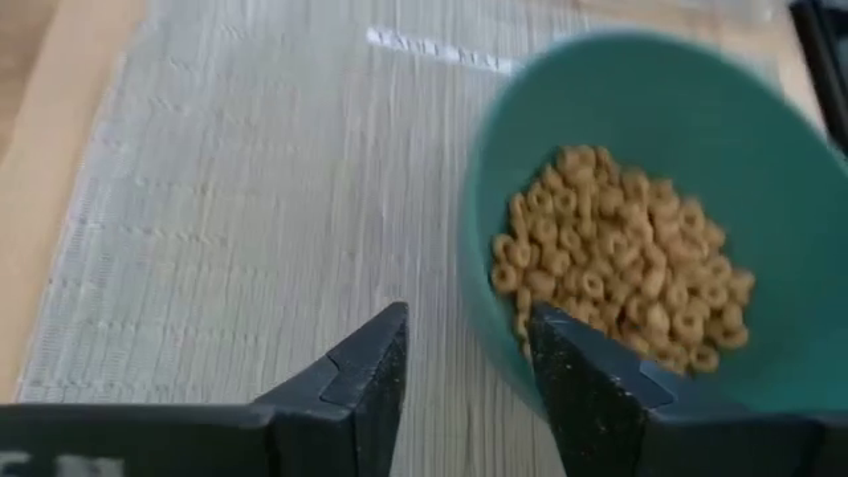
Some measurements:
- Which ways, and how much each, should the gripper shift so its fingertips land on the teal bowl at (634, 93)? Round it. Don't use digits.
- right three inches, up two inches, forward four inches
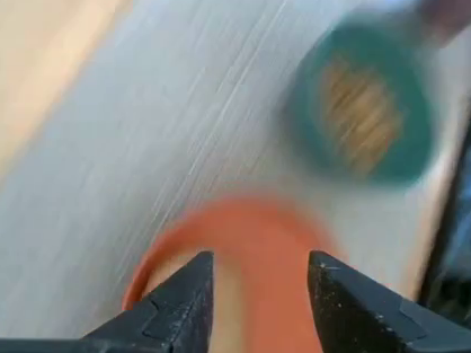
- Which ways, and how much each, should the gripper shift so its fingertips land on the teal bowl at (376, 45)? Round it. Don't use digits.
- right five inches, up three inches, forward eleven inches
